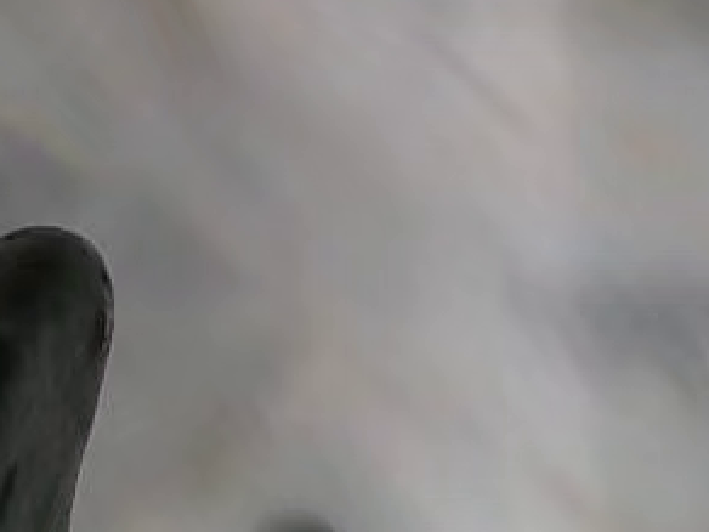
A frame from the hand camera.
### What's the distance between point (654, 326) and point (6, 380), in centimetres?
Roughly 55.7 cm in a straight line.

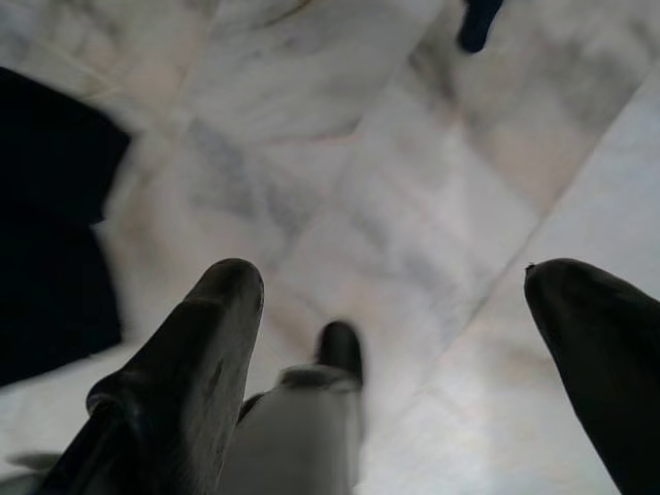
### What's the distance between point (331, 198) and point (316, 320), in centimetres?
Roughly 18.7 cm in a straight line.

